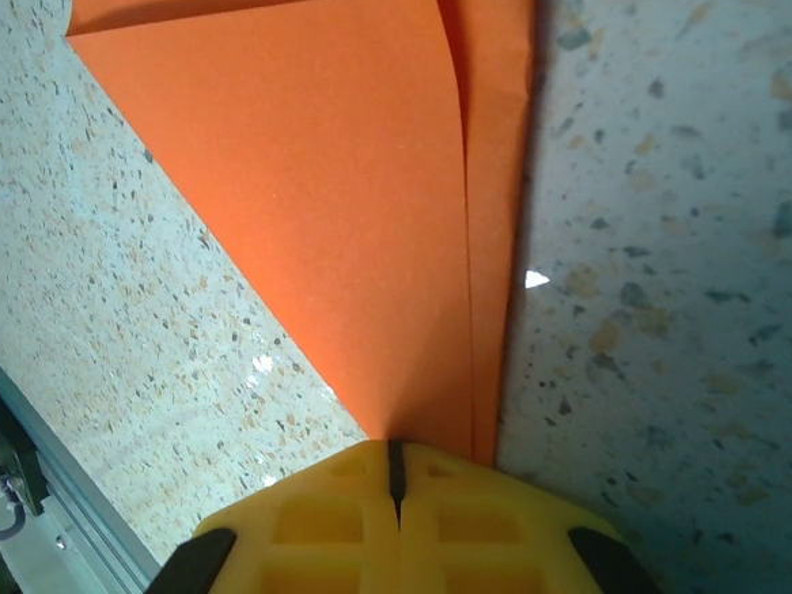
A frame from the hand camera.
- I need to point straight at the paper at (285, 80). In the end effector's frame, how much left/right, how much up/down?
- 0.017 m left, 0.063 m up.
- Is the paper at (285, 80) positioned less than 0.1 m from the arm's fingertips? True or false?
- True.
